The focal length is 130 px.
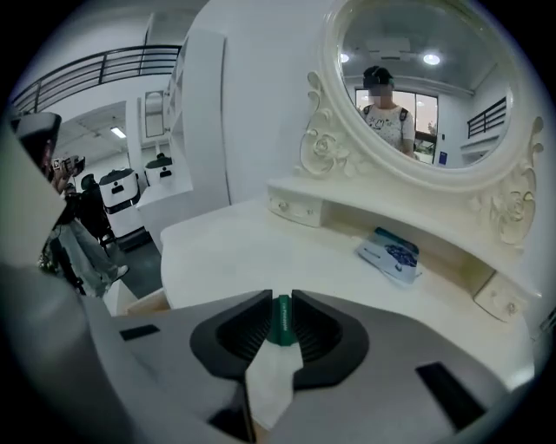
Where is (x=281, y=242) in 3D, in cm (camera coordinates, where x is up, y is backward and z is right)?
(-3.5, -26.1, 0.6)

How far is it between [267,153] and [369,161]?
416mm

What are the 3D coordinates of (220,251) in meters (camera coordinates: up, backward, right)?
(-0.050, -0.235, -0.112)

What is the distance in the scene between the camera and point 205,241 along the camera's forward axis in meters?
0.261

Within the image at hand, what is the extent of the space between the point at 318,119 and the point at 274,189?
23.3 cm

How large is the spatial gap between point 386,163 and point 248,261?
34.8cm

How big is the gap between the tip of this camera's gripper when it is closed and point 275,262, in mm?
107

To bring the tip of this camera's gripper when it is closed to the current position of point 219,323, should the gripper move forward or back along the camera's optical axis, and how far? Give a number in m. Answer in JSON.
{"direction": "back", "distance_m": 0.052}

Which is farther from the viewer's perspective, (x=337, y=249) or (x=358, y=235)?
(x=358, y=235)

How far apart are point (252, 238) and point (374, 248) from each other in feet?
0.829

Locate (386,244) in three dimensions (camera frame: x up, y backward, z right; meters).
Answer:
(-0.041, -0.235, 0.229)

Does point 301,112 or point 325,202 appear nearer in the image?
point 325,202

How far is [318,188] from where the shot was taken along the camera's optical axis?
11.36 inches

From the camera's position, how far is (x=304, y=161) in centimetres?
37.2

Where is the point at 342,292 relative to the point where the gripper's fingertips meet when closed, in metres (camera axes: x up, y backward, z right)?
(-0.040, -0.051, 0.094)

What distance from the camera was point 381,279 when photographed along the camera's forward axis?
168 millimetres

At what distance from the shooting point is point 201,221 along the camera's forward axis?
0.343m

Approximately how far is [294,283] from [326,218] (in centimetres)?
19.1

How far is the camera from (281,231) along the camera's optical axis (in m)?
0.293

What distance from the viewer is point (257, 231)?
0.965 feet

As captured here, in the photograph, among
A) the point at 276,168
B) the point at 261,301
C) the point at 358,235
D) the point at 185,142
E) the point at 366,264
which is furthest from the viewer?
the point at 185,142

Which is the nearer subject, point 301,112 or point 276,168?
point 301,112

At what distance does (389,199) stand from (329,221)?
0.502 ft

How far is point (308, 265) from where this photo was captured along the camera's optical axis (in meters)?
0.205

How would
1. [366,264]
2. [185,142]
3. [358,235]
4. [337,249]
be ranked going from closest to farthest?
[366,264] < [337,249] < [358,235] < [185,142]

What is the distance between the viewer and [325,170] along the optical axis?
0.339 m

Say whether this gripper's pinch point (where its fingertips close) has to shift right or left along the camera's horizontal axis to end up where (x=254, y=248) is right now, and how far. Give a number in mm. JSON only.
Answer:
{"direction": "left", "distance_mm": 40}
